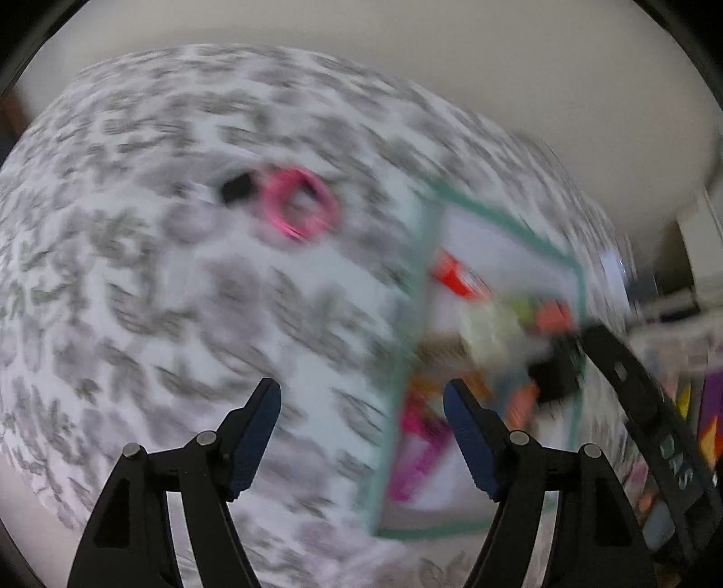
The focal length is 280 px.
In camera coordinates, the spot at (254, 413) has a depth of 9 cm.
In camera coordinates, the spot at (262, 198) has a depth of 23 cm.
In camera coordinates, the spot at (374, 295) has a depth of 23 cm.
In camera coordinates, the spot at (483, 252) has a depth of 27 cm.
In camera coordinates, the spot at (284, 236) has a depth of 22 cm.
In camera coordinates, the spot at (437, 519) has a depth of 20 cm.
